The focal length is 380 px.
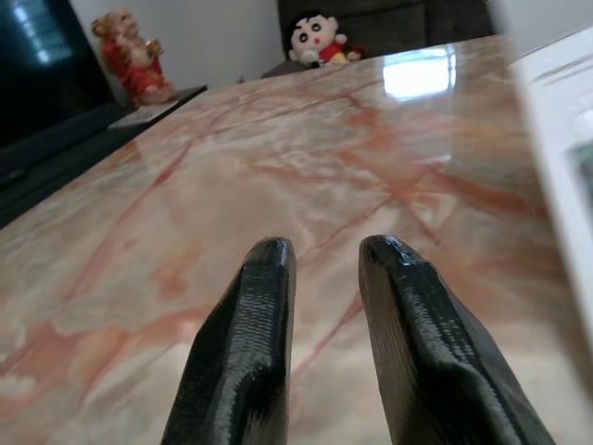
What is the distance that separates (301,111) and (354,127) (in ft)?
0.439

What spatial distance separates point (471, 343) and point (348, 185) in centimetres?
25.8

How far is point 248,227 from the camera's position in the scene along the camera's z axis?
0.954 feet

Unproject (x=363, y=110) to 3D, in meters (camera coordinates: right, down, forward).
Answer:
(0.082, -0.144, 0.485)

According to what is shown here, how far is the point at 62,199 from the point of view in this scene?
0.456m

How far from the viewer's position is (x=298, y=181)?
0.344 m

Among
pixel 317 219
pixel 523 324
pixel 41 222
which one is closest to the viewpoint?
pixel 523 324

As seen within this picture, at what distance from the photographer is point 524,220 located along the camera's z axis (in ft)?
0.728

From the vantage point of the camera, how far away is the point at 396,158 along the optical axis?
0.339m

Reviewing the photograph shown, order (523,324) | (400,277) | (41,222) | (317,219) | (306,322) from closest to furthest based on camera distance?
1. (400,277)
2. (523,324)
3. (306,322)
4. (317,219)
5. (41,222)

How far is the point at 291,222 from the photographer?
0.927ft

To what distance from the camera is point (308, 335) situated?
18.1cm

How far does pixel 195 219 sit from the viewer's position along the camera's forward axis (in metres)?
0.323

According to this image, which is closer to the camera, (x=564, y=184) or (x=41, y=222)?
(x=564, y=184)

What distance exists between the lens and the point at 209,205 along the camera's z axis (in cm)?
34.1

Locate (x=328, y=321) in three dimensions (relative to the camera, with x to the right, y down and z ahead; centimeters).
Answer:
(1.4, 4.9, 18.6)

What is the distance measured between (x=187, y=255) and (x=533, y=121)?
23.1 cm

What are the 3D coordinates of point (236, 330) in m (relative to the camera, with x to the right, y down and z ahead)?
(-0.010, 0.018, 0.062)

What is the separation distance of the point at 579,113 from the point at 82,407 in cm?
27.6

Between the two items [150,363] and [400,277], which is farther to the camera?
[150,363]

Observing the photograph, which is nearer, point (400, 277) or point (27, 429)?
point (400, 277)

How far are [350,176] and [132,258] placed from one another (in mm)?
190

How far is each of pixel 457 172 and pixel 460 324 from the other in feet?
0.829
